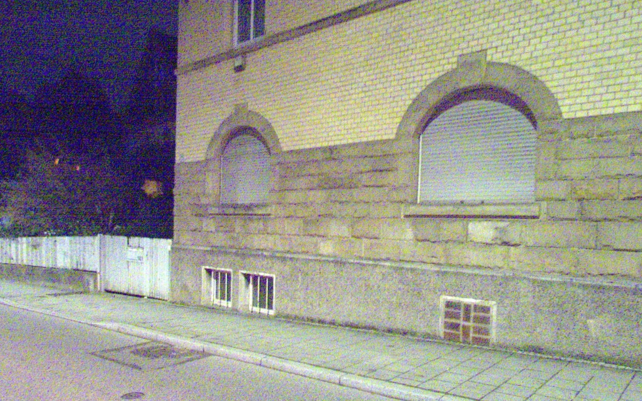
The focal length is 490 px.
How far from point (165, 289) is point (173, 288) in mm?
551

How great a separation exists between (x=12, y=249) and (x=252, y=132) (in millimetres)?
13018

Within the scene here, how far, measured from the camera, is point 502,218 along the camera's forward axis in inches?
244

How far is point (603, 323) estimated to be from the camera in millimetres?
5269

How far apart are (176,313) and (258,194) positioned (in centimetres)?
282

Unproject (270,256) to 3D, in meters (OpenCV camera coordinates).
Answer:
(-0.91, 0.99, 8.76)

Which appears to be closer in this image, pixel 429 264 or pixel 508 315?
pixel 508 315

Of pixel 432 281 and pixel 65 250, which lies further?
pixel 65 250

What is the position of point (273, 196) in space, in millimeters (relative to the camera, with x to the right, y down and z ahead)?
(-850, -70, 8842)

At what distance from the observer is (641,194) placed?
5229 millimetres

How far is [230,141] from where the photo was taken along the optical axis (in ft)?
33.0

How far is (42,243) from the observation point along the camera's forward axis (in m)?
15.7

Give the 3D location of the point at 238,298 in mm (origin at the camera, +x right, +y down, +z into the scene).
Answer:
(-1576, 1824, 9283)

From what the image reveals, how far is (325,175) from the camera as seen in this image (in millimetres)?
8129

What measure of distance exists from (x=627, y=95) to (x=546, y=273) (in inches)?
81.2

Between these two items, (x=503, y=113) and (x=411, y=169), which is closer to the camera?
(x=503, y=113)

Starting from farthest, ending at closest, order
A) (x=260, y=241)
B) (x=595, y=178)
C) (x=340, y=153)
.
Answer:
(x=260, y=241)
(x=340, y=153)
(x=595, y=178)

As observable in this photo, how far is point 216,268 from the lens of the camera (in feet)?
32.2

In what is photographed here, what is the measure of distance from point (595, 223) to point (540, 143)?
3.77ft

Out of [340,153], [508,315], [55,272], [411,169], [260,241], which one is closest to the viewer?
[508,315]

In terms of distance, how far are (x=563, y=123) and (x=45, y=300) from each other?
11.9m

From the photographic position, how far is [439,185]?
6.98 metres

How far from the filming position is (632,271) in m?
5.20
